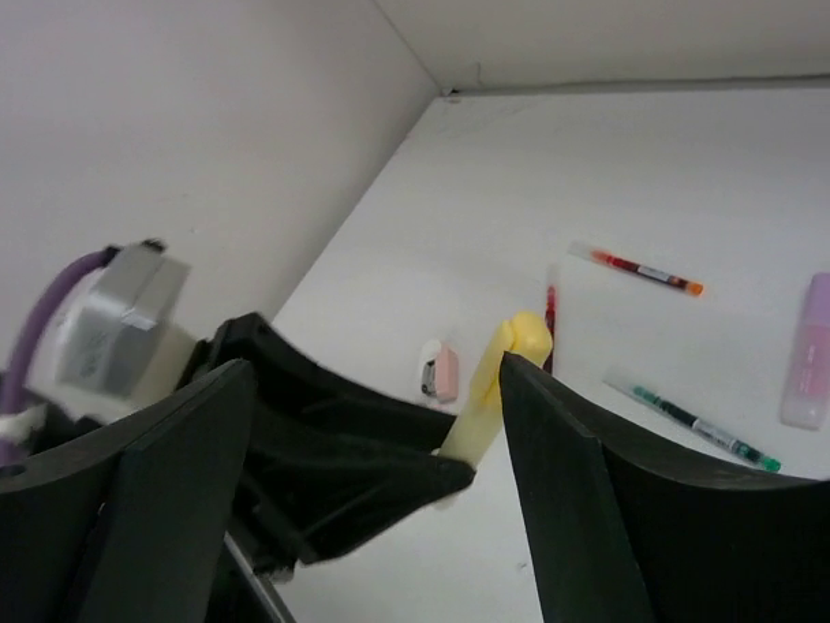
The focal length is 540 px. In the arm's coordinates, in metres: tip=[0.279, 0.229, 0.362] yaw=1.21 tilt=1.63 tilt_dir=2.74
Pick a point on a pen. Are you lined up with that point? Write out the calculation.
Pen: at (616, 380)
Going straight down, the gripper lands at: (681, 620)
Gap right in the image: about 0.011 m, after correcting for the viewing angle (in raw pixels, the point is left of the landing spot)
Gap up in the image: about 0.181 m
Image right, in the arm's axes = (cos(yaw), sin(yaw)) = (cos(1.21), sin(1.21)) = (0.353, 0.936)
Image up, in the arm's axes = (-sin(yaw), cos(yaw)) = (-0.936, 0.353)
Move = gap right * image right + gap up * image up = 0.011 * (0.353, 0.936) + 0.181 * (-0.936, 0.353) = (-0.166, 0.074) m
New position = tip + move = (0.279, 0.229) + (-0.166, 0.074) = (0.113, 0.303) m
Length of the move = sqrt((-0.166)^2 + 0.074^2) = 0.182 m
Lined up (within 0.02 m)? 0.182 >= 0.02, so no
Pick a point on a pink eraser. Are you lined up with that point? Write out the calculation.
Pink eraser: at (445, 362)
Going straight down, the gripper lands at: (681, 620)
Gap right in the image: about -0.140 m
Gap up in the image: about 0.251 m
Image right, in the arm's axes = (cos(yaw), sin(yaw)) = (cos(1.21), sin(1.21)) = (0.353, 0.936)
Image up, in the arm's axes = (-sin(yaw), cos(yaw)) = (-0.936, 0.353)
Move = gap right * image right + gap up * image up = -0.140 * (0.353, 0.936) + 0.251 * (-0.936, 0.353) = (-0.284, -0.042) m
New position = tip + move = (0.279, 0.229) + (-0.284, -0.042) = (-0.005, 0.187) m
Length of the move = sqrt((-0.284)^2 + (-0.042)^2) = 0.287 m
Lined up (within 0.02 m)? 0.287 >= 0.02, so no
